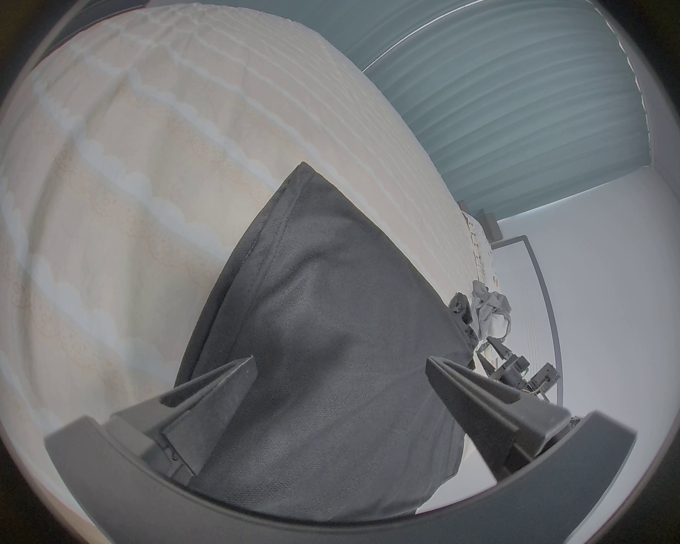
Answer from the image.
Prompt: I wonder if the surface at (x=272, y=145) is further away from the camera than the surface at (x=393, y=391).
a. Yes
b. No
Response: b.

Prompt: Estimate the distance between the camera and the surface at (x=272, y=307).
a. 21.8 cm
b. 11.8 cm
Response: b.

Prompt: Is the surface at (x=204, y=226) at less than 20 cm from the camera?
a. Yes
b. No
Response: a.

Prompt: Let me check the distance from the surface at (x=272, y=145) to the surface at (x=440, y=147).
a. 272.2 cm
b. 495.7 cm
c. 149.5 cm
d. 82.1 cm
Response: c.

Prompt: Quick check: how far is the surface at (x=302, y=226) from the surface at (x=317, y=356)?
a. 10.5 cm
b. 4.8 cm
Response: a.

